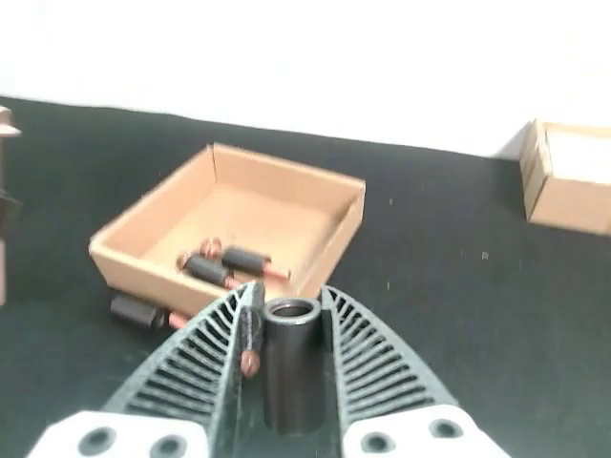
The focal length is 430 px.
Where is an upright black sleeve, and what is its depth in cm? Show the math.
Position in the image: (291, 357)
Edge pixels: (293, 298), (293, 434)
Apparent size = 434 − 298 = 136 px
True size ≈ 4.1 cm
Distance from the camera = focal length × true size ÷ apparent size = 430 × 4.1 ÷ 136 = 13.0 cm
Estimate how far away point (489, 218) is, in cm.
41.2
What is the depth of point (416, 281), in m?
0.347
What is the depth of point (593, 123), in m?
0.452
